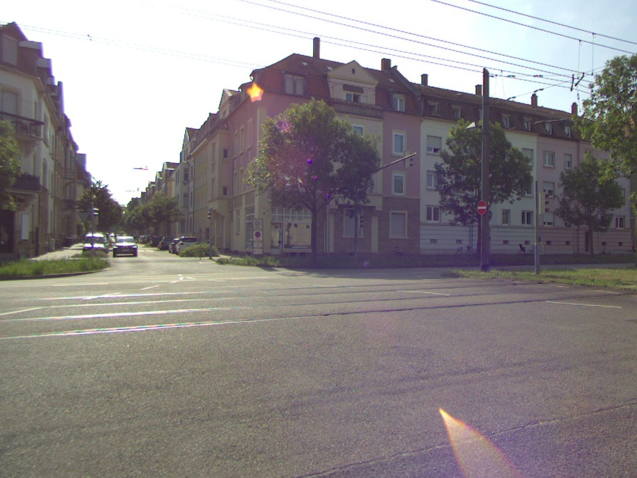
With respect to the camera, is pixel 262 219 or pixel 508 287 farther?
pixel 262 219

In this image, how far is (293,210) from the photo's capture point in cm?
3879

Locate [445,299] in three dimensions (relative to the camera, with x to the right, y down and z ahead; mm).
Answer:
(2752, 1247, 10169)

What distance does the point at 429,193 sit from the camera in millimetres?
43634

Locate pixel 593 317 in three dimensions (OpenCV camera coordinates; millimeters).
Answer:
(4824, 1328, 8134)

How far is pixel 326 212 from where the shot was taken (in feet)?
124

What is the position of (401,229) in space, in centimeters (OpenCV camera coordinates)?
(745, -81, 4258)

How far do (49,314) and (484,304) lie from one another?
783 centimetres

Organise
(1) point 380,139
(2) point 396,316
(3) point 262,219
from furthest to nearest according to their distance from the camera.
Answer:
(1) point 380,139, (3) point 262,219, (2) point 396,316

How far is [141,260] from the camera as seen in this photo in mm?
29700

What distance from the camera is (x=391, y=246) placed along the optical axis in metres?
42.0

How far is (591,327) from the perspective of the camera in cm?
748

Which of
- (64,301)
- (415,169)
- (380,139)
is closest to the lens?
(64,301)

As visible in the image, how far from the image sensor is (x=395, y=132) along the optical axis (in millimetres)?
42064

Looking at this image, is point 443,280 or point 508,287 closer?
point 508,287

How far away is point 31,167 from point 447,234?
111 ft

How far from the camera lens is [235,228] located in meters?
43.5

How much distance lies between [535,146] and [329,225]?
25.3m

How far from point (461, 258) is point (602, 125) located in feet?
43.9

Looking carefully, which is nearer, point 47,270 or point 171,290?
point 171,290

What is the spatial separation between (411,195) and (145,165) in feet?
84.4

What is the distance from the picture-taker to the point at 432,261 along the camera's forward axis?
1250 inches

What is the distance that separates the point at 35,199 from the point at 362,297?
33.7 metres
